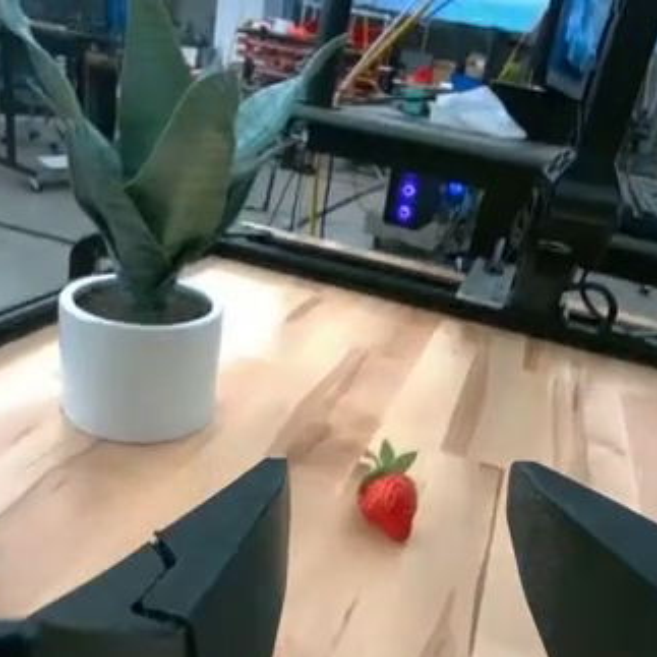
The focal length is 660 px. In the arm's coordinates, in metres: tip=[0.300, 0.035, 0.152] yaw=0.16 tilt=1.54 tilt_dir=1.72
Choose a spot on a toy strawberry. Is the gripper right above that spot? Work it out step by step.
Toy strawberry: at (389, 491)
Spot straight below the gripper: below the image
Error right in the image ≈ 0.045 m
Error up in the image ≈ 0.241 m
Image right, in the arm's axes = (cos(yaw), sin(yaw)) = (cos(0.16), sin(0.16)) = (0.987, 0.159)
Image up, in the arm's axes = (-sin(yaw), cos(yaw)) = (-0.159, 0.987)
Move = error right × image right + error up × image up = 0.045 × (0.987, 0.159) + 0.241 × (-0.159, 0.987) = (0.006, 0.245) m
New position = tip + move = (0.300, 0.035) + (0.006, 0.245) = (0.306, 0.280) m
Distance to move = √(0.006² + 0.245²) = 0.245 m
Lined up (within 0.02 m)? 0.245 ≥ 0.02, so no
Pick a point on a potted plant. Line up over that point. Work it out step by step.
Potted plant: at (143, 224)
Spot straight below the gripper: below the image
Error right in the image ≈ -0.123 m
Error up in the image ≈ 0.291 m
Image right, in the arm's axes = (cos(yaw), sin(yaw)) = (cos(0.16), sin(0.16)) = (0.987, 0.159)
Image up, in the arm's axes = (-sin(yaw), cos(yaw)) = (-0.159, 0.987)
Move = error right × image right + error up × image up = -0.123 × (0.987, 0.159) + 0.291 × (-0.159, 0.987) = (-0.168, 0.268) m
New position = tip + move = (0.300, 0.035) + (-0.168, 0.268) = (0.132, 0.303) m
Distance to move = √((-0.168)² + 0.268²) = 0.316 m
Lined up already (within 0.02 m)? 0.316 ≥ 0.02, so no
